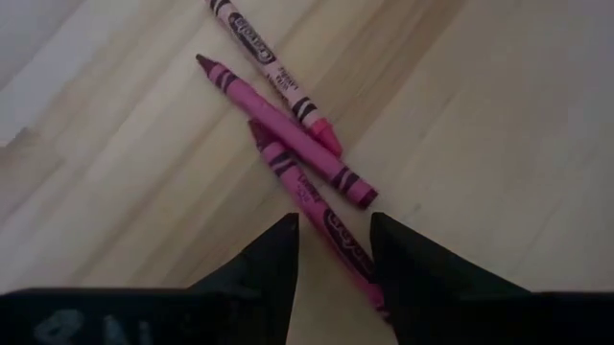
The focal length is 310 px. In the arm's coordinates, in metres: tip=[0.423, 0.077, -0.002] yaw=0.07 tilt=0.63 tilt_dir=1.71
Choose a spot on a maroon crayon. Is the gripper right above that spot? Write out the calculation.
Maroon crayon: pixel (343, 180)
Where the gripper would land: (337, 229)
Error right in the picture ≈ 0.002 m
Error up in the picture ≈ 0.015 m
Picture right, in the arm's axes = (cos(yaw), sin(yaw)) = (cos(0.07), sin(0.07)) = (0.998, 0.070)
Picture up, in the arm's axes = (-sin(yaw), cos(yaw)) = (-0.070, 0.998)
Move = error right * picture right + error up * picture up = 0.002 * (0.998, 0.070) + 0.015 * (-0.070, 0.998) = (0.001, 0.015) m
Target = tip + move = (0.423, 0.077) + (0.001, 0.015) = (0.424, 0.092) m
Distance to move = sqrt(0.001^2 + 0.015^2) = 0.015 m
Lined up (within 0.02 m)? 0.015 < 0.02, so yes
